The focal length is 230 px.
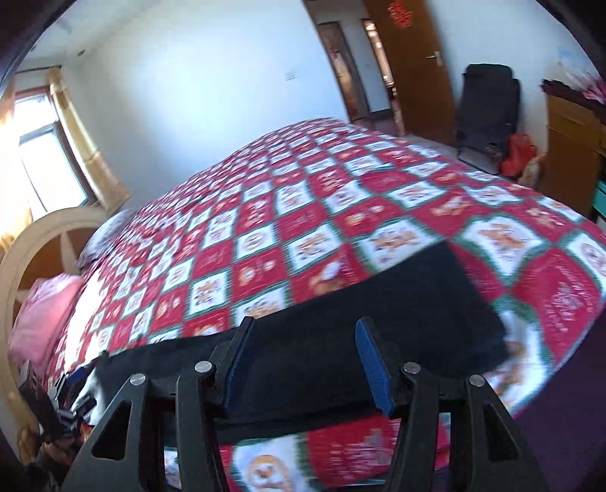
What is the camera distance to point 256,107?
1.929 meters

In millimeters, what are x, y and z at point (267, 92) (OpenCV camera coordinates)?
(-376, -1675, 1853)

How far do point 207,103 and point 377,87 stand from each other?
310.6 centimetres

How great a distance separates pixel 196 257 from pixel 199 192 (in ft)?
1.946

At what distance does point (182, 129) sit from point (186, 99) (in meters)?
0.326

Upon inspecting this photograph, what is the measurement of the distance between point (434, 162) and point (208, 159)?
229.5 centimetres

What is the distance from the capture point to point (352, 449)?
0.117 metres

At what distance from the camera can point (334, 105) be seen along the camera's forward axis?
2.066 metres

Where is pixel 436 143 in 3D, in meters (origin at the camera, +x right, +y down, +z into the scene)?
(1.453, -1.302, 2.047)

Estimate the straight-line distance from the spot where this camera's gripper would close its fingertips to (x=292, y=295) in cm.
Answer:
16.5

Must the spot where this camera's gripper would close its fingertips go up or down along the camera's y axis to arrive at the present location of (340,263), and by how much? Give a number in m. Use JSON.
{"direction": "up", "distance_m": 0.033}

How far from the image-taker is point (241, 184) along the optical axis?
2.382 feet

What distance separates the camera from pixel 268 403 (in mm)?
171

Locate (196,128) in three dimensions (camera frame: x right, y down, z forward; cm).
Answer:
(-110.6, -134.0, 189.0)

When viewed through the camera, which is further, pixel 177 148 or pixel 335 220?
pixel 177 148

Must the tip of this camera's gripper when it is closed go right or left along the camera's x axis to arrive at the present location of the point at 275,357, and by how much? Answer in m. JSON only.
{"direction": "left", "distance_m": 0.029}

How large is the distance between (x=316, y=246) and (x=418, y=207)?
0.165 meters

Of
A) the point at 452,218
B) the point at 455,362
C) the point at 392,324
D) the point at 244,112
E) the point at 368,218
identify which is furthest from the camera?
the point at 244,112

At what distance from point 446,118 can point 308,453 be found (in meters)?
2.605

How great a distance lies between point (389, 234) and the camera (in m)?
0.285

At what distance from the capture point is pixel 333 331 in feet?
0.636

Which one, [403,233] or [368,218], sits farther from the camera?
[368,218]

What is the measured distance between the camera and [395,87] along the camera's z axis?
211.5cm

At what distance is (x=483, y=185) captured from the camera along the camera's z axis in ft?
0.952

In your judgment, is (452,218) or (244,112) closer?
(452,218)

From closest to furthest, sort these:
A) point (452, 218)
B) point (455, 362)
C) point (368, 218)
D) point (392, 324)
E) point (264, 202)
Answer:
1. point (455, 362)
2. point (392, 324)
3. point (452, 218)
4. point (368, 218)
5. point (264, 202)

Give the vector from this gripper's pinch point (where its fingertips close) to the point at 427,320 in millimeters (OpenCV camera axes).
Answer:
(91, 9, 27)
